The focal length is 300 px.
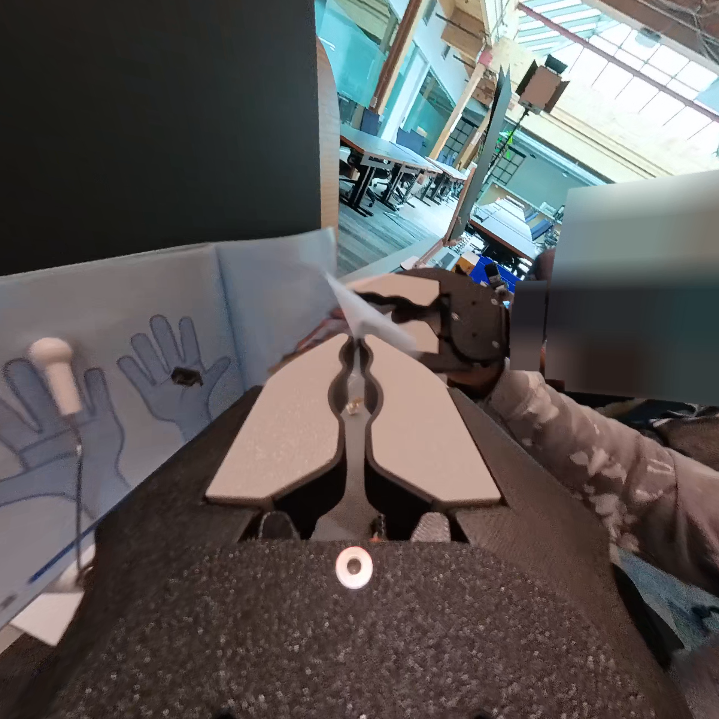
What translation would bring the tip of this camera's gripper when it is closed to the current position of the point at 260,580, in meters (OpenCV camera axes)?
(-0.014, 0.044, -0.096)

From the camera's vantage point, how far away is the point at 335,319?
245 millimetres

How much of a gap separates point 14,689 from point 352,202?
175.14 inches

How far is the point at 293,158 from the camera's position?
195 millimetres

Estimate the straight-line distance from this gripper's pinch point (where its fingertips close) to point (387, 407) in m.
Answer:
0.06

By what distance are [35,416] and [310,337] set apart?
0.15m

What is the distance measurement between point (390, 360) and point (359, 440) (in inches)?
14.33

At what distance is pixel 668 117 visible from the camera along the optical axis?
471.1 centimetres

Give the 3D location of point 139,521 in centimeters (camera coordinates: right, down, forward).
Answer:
(-4.2, 3.1, 5.8)

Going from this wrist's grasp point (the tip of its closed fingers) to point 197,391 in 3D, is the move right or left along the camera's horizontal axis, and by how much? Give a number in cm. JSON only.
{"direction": "left", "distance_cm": 8.6}

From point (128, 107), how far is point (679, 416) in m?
1.31

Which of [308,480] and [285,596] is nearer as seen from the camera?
[285,596]

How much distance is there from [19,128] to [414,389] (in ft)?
0.46

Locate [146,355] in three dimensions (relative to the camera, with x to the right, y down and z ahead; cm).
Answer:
(-9.5, -0.2, 13.4)

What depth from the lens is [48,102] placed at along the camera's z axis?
0.09 m

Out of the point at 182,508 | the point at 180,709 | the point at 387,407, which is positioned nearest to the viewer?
the point at 180,709

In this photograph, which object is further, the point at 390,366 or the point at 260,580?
the point at 390,366

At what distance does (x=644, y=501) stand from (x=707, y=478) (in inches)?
2.76

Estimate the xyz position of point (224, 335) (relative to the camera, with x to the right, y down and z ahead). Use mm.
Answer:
(-78, -14, 174)

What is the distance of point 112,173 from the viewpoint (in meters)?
0.11

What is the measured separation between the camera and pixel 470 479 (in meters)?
0.07

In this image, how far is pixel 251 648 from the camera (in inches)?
1.59

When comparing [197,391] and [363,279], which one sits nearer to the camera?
[197,391]

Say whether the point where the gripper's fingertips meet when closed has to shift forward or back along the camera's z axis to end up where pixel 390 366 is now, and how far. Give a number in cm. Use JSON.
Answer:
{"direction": "back", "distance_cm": 3.9}

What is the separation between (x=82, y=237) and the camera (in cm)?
10.7

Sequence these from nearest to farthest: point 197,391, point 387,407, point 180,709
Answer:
point 180,709 → point 387,407 → point 197,391

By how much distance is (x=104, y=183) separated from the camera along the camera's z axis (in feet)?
0.36
